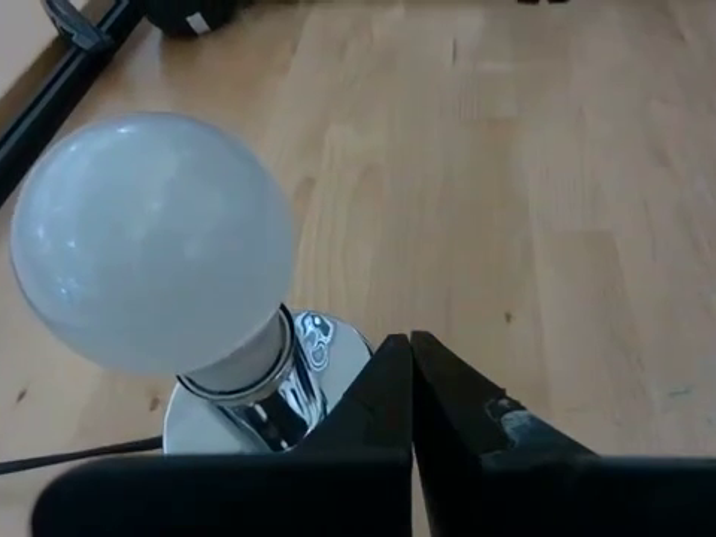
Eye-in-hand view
**Question:** Which is farther away in this picture, the bulb at (x=154, y=245) or the surface at (x=358, y=211)?
**Answer:** The surface at (x=358, y=211).

**Question:** Is the distance from the camera to the surface at (x=79, y=23) greater than the distance to the surface at (x=118, y=308)? Yes or no?
**Answer:** Yes.

**Question:** what depth is the surface at (x=594, y=155) at
**Answer:** 0.294 meters.

**Question:** Quick sanity check: the surface at (x=287, y=84) more than 0.7 meters out from the camera? Yes or no?
**Answer:** No.

**Question:** Please determine how far apart the bulb at (x=154, y=245) and the surface at (x=524, y=202) are.
**Answer:** 0.232 meters.

